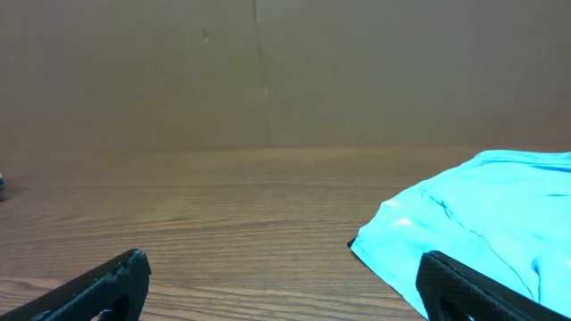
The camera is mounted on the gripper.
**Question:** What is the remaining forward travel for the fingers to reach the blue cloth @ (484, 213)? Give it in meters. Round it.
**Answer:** roughly 0.23 m

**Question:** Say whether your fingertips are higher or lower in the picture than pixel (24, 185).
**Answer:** lower

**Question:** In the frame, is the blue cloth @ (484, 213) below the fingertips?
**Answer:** no

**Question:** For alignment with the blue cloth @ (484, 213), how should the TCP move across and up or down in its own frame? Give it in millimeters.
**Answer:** right by 256 mm, down by 144 mm

